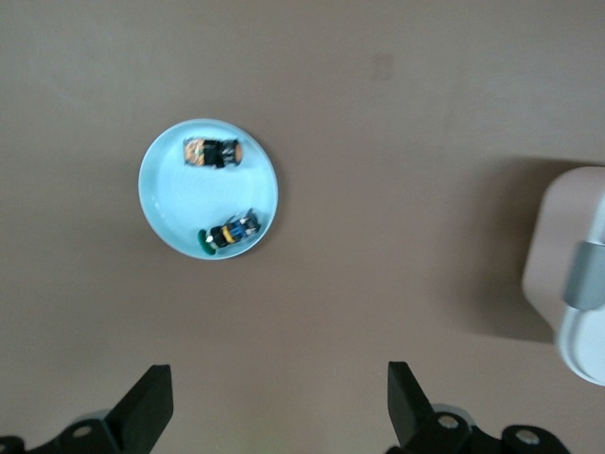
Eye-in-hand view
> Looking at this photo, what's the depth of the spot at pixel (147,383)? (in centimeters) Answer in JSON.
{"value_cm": 13.0}
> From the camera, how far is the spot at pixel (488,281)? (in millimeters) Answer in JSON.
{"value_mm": 505}
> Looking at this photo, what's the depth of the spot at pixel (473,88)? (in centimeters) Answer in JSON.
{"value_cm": 44.4}
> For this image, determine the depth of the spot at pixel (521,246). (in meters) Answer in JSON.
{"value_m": 0.490}
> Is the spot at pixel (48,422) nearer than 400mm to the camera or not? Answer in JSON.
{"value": false}
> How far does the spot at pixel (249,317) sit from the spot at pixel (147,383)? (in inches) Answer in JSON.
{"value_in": 16.6}
